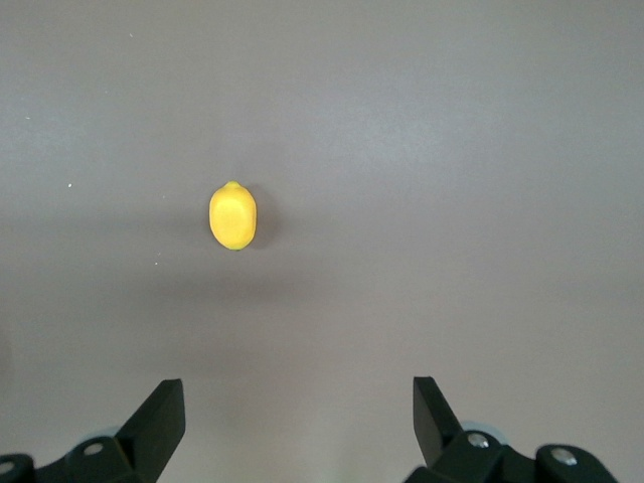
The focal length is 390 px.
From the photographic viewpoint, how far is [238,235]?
0.501 meters

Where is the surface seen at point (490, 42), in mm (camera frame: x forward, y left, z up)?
(509, -219, 264)

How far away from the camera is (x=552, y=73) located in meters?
0.517

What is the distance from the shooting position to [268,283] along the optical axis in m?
0.569

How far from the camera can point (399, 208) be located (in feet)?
1.803

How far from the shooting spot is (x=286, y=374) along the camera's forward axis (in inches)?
23.40

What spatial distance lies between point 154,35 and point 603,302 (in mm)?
738

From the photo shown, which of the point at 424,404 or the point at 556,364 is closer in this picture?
the point at 424,404

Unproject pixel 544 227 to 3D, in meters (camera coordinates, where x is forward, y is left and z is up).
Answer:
(0.555, -0.316, 0.022)

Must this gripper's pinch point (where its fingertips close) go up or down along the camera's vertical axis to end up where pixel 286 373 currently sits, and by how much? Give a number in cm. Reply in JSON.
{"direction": "down", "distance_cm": 14.0}

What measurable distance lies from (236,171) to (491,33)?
38.5cm

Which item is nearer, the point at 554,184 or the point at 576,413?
the point at 554,184

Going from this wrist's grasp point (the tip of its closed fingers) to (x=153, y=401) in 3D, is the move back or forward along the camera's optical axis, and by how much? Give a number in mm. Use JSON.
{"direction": "back", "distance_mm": 32}

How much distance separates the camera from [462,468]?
94 mm

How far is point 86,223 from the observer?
1.807ft

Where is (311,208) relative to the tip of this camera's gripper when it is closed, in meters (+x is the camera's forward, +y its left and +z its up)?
(0.385, 0.008, 0.108)

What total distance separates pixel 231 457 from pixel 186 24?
2.098 feet

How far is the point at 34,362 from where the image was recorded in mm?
588

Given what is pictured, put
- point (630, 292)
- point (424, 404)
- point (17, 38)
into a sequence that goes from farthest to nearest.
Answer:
point (630, 292)
point (17, 38)
point (424, 404)

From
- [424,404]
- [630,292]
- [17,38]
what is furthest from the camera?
[630,292]

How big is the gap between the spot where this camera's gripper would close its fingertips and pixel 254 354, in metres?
0.449

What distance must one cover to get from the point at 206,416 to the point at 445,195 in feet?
1.616

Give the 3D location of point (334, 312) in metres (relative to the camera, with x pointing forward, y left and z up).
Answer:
(0.577, -0.015, -0.103)

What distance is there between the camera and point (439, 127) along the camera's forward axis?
20.83 inches

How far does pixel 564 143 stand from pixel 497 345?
1.006ft

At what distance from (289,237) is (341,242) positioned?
0.075 meters

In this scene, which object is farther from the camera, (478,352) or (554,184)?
(478,352)
